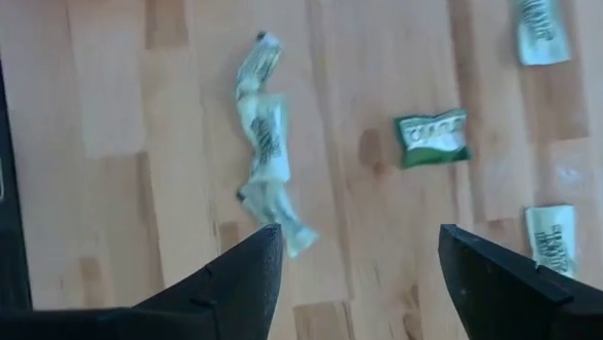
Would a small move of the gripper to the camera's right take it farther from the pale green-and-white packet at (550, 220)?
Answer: no
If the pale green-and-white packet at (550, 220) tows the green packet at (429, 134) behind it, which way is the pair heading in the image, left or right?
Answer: right
